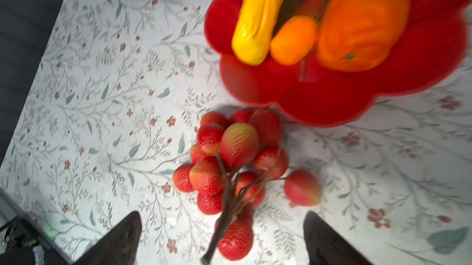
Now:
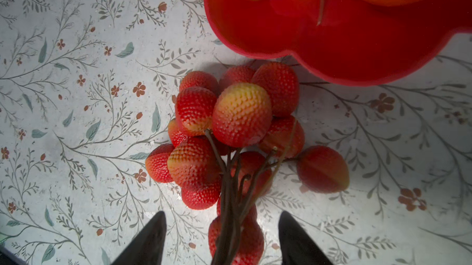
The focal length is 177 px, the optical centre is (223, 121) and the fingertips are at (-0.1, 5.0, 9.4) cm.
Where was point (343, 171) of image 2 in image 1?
[316, 189]
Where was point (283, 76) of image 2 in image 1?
[269, 119]
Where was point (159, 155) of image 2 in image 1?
[183, 170]
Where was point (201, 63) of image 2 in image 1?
[217, 104]
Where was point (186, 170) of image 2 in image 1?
[201, 179]
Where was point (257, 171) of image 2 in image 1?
[250, 184]
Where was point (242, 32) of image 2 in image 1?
[244, 87]
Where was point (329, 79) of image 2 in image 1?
[299, 122]
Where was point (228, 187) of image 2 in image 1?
[228, 191]
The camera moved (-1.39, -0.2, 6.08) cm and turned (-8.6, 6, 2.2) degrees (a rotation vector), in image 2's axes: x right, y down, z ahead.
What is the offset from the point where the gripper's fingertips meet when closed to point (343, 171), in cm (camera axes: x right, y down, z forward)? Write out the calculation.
In image 1: (316, 189)
Lens distortion: small
Without the rotation = (316, 189) rotated by (8.6, -6, -2.2) degrees = (292, 155)
Parallax in x = 292 − 343 = -51 px
Pixels from centre = 292 − 223 = 69 px
Depth = (focal length × move right − pixels from centre × move ahead) ÷ parallax = (177 × (-1.39) − 69 × 6.08) ÷ (-51) = (-246.03 − 419.52) ÷ (-51) = -665.55 ÷ (-51) = 13.0 cm
Right of the camera ≈ 8.9 cm
Down from the camera ≈ 3.5 cm
Offset = (right, down, depth) − fingertips = (8.9, 3.5, 13.0) − (-0.1, 5.0, 9.4) = (9.0, -1.5, 3.6) cm
Between the fingers? no
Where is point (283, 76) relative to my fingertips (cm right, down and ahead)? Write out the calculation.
In image 1: (269, 119)
Lens distortion: small
Without the rotation = (269, 119) rotated by (8.6, -6, -2.2) degrees = (250, 91)
Parallax in x = 250 − 283 = -33 px
Pixels from centre = 250 − 223 = 27 px
Depth = (focal length × move right − pixels from centre × move ahead) ÷ parallax = (177 × (-1.39) − 27 × 6.08) ÷ (-33) = (-246.03 − 164.16) ÷ (-33) = -410.19 ÷ (-33) = 12.4 cm
Right of the camera ≈ 4.2 cm
Down from the camera ≈ -2.9 cm
Offset = (right, down, depth) − fingertips = (4.2, -2.9, 12.4) − (-0.1, 5.0, 9.4) = (4.3, -7.9, 3.0) cm
Between the fingers? no
